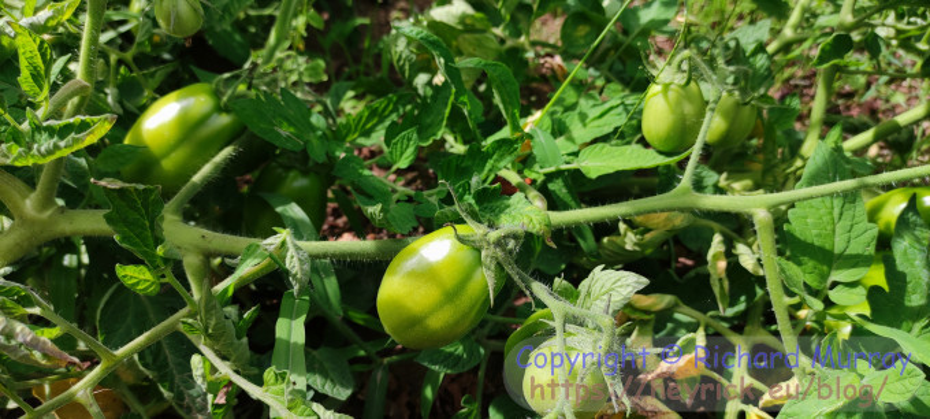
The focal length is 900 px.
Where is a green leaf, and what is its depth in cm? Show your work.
Location: (830, 226)
Endpoints: (822, 141), (834, 281)
Span in the image = √((834 − 822)² + (281 − 141)²) = 141 px
True span ≈ 6.9 cm
Distance = focal length × true span ÷ span in the image = 900 × 6.9 ÷ 141 = 44.0 cm
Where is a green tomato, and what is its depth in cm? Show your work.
Location: (434, 290)
Endpoints: (401, 344), (471, 227)
Span in the image = √((471 − 401)² + (344 − 227)²) = 136 px
True span ≈ 5.9 cm
Distance = focal length × true span ÷ span in the image = 900 × 5.9 ÷ 136 = 39.0 cm
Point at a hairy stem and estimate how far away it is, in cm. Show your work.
Location: (774, 280)
Endpoints: (759, 210), (798, 377)
Span in the image = √((798 − 759)² + (377 − 210)²) = 171 px
True span ≈ 8.4 cm
Distance = focal length × true span ÷ span in the image = 900 × 8.4 ÷ 171 = 44.2 cm
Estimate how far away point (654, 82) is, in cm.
47.3
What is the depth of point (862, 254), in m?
0.443
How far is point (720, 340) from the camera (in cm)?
49.0
